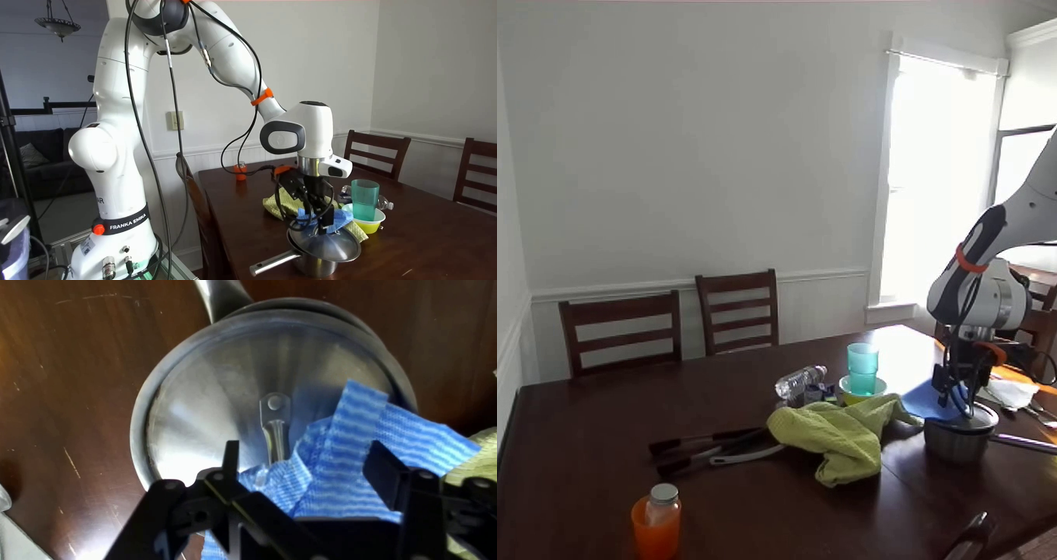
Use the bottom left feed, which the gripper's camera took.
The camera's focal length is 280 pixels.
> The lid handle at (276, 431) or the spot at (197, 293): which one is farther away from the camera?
spot at (197, 293)
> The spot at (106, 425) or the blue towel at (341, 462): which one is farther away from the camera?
spot at (106, 425)
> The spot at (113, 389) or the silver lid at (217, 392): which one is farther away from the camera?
spot at (113, 389)
